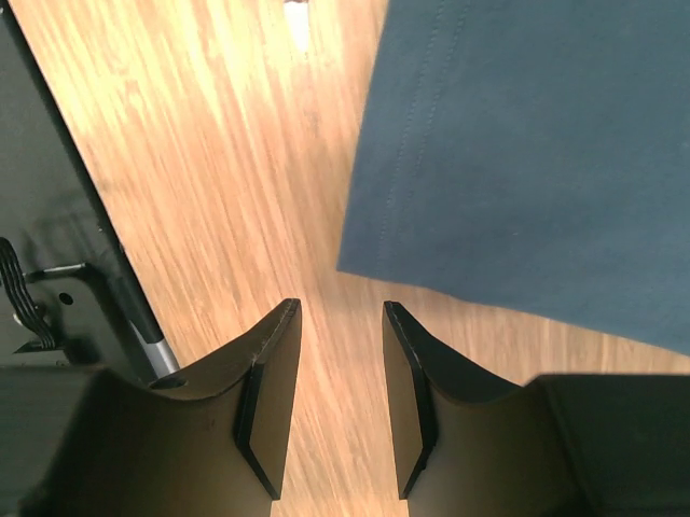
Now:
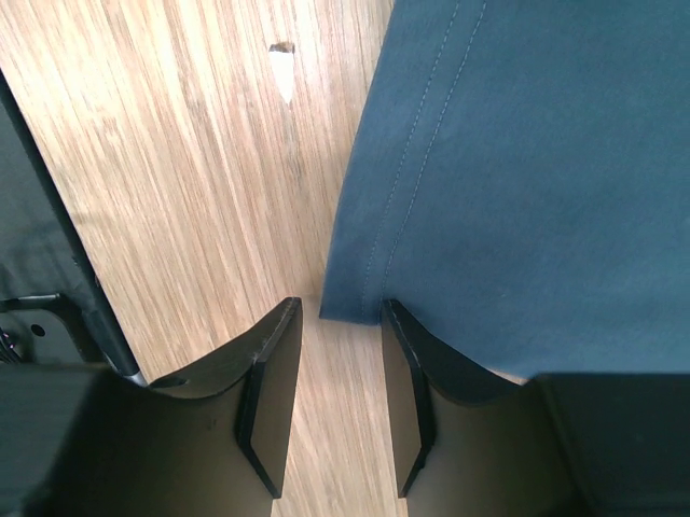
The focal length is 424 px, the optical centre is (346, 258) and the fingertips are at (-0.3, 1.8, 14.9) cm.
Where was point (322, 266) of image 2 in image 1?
[341, 214]
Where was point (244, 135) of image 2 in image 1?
[261, 87]
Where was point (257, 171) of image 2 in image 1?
[275, 123]
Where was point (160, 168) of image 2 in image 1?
[181, 127]
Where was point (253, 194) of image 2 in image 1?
[272, 147]
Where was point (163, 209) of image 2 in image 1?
[185, 168]
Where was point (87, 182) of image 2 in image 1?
[111, 148]
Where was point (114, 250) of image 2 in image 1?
[138, 214]
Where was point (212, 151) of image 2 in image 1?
[232, 106]
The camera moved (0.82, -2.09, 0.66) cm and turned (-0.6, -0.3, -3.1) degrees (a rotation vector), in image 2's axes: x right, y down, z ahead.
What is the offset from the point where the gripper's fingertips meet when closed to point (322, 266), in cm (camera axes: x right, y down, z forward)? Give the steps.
Same point in image 1: (341, 214)
Lens distortion: small
With the camera's turn undone = (341, 214) rotated by (0.6, 0.3, 3.1) degrees = (346, 209)
Disparity in y = 209 - 266 = -57 px
Pixels from centre = 209 - 258 = -49 px
Depth = (focal length · move down - pixels from centre · move ahead) / disparity = (424 · (-2.09) - (-49) · 0.66) / (-57) = (-886.16 - (-32.34)) / (-57) = -853.82 / (-57) = 15.0 cm
Right of the camera = (x - centre x) · depth / focal length = (322 - 346) · 15.0 / 424 = -0.8 cm
Down from the camera = (y - centre y) · depth / focal length = (266 - 258) · 15.0 / 424 = 0.3 cm
Offset = (right, down, depth) - fingertips = (-0.8, 0.3, 15.0) - (-0.3, 1.8, 14.9) = (-0.5, -1.5, 0.1) cm
Between the fingers? maybe
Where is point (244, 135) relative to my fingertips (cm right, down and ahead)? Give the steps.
Same point in image 1: (261, 87)
Lens distortion: small
With the camera's turn undone = (261, 87) rotated by (0.6, 0.3, 3.1) degrees = (272, 78)
Disparity in y = 78 - 135 = -57 px
Pixels from centre = 78 - 258 = -180 px
Depth = (focal length · move down - pixels from centre · move ahead) / disparity = (424 · (-2.09) - (-180) · 0.66) / (-57) = (-886.16 - (-118.8)) / (-57) = -767.36 / (-57) = 13.5 cm
Right of the camera = (x - centre x) · depth / focal length = (244 - 346) · 13.5 / 424 = -3.2 cm
Down from the camera = (y - centre y) · depth / focal length = (135 - 258) · 13.5 / 424 = -3.9 cm
Offset = (right, down, depth) - fingertips = (-3.2, -3.9, 13.5) - (-0.3, 1.8, 14.9) = (-2.9, -5.7, -1.4) cm
Between the fingers? no
